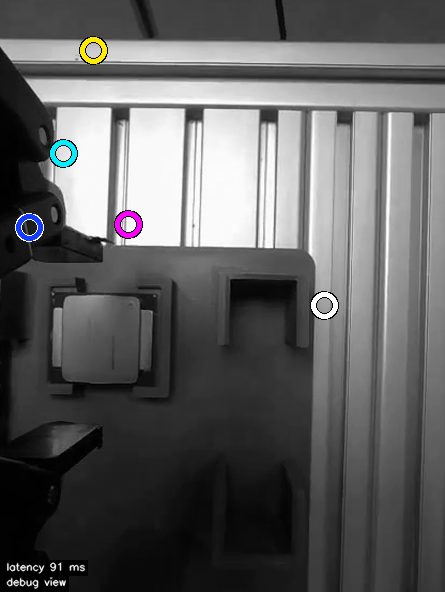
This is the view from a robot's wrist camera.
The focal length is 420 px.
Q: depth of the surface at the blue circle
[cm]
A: About 9.4 centimetres
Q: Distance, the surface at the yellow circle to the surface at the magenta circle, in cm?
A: About 9.6 centimetres
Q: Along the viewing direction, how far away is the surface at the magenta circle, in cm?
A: About 22.5 centimetres
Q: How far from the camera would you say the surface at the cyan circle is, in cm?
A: About 22.9 centimetres
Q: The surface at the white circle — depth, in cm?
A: About 22.0 centimetres
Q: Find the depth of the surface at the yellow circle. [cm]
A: About 22.8 centimetres
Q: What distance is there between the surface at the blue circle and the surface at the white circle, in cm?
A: About 15.9 centimetres
